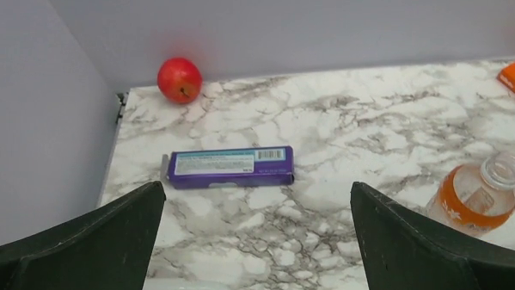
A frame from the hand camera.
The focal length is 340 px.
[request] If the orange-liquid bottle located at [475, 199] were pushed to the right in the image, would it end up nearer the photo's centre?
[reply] no
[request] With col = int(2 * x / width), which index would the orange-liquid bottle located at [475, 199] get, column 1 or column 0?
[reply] column 1
